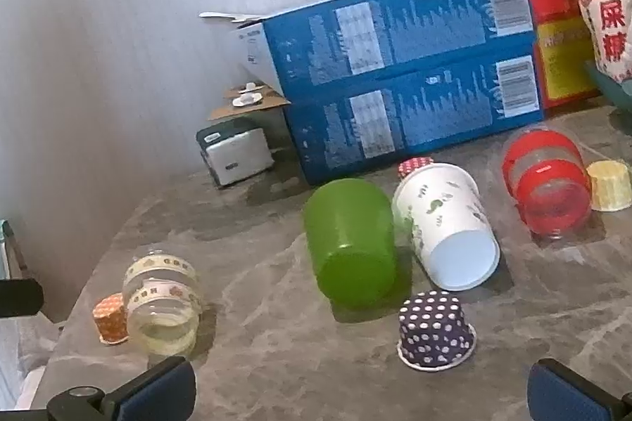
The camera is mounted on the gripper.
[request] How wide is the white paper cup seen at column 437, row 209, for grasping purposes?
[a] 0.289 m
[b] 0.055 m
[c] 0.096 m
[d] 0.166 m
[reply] [b]
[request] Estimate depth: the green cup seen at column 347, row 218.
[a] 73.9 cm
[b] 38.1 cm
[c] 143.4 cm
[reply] [b]
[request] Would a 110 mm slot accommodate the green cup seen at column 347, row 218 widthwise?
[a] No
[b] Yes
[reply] [b]
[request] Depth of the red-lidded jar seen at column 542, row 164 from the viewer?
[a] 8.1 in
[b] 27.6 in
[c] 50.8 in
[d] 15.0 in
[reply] [d]
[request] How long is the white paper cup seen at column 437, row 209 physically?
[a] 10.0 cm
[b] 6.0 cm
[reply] [a]
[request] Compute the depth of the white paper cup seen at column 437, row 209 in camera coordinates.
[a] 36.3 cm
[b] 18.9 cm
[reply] [a]
